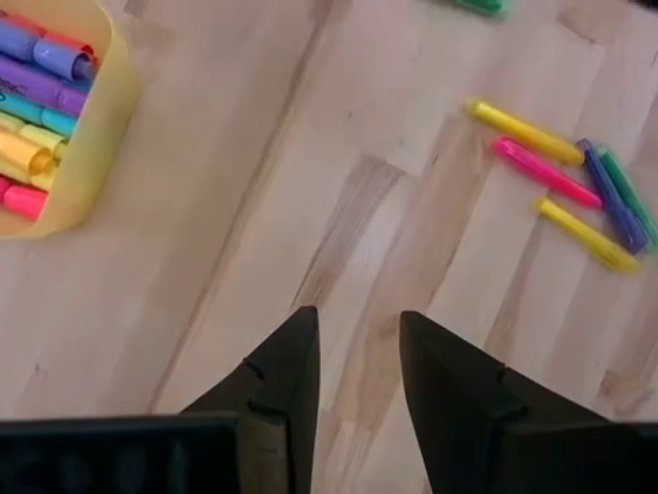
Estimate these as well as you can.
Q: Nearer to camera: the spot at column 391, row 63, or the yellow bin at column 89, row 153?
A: the yellow bin at column 89, row 153
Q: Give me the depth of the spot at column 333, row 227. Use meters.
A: roughly 0.292 m
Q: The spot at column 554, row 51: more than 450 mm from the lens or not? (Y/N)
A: N
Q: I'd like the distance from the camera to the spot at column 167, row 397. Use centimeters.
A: roughly 28.1 cm
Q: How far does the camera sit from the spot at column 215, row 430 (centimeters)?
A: roughly 3.6 cm
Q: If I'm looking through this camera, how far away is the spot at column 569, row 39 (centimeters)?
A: roughly 30.9 cm
